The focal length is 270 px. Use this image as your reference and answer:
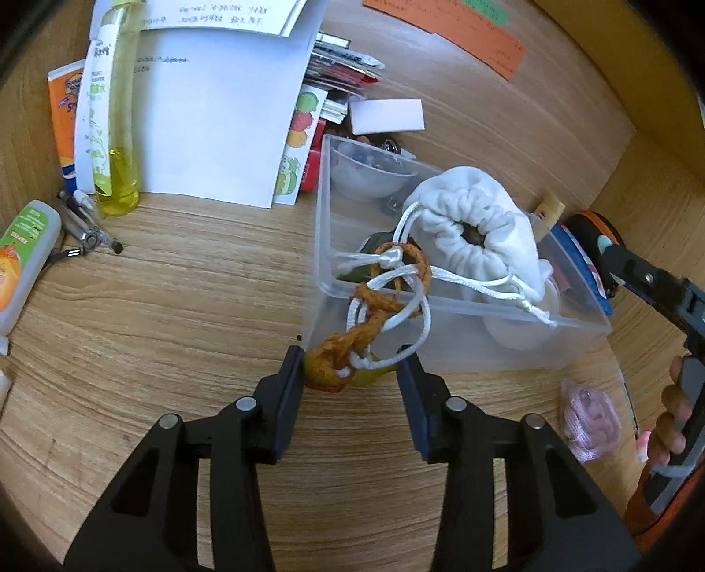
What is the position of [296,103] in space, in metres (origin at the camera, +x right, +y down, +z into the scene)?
(-0.043, -0.140, 0.171)

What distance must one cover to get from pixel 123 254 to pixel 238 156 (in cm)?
11.6

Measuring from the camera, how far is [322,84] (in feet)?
0.552

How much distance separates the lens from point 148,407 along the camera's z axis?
9.4 cm

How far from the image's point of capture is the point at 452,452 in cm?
6.2

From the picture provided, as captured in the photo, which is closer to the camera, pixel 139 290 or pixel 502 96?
pixel 139 290

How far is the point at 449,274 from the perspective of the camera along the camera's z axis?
3.95 inches

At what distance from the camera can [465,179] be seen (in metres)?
0.117

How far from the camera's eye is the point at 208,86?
0.137 meters

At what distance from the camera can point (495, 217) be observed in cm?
10.0

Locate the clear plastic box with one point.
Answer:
(485,339)

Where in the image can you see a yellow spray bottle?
[115,132]

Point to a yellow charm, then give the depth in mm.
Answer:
[324, 374], 100 mm

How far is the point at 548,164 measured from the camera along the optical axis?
12.71 inches

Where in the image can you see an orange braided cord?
[379,304]

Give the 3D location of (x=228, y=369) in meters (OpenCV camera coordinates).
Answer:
(-0.064, 0.044, 0.125)

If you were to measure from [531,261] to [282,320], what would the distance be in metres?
0.136

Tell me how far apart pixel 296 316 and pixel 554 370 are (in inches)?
10.00

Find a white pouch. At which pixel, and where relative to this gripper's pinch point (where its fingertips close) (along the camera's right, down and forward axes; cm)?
(476, 220), offset (5.2, -6.2, -2.7)

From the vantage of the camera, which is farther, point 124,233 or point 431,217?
point 124,233

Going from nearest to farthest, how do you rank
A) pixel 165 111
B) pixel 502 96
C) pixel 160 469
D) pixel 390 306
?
1. pixel 160 469
2. pixel 390 306
3. pixel 165 111
4. pixel 502 96

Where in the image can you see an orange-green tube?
(27,260)

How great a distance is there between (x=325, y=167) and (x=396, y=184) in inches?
4.36
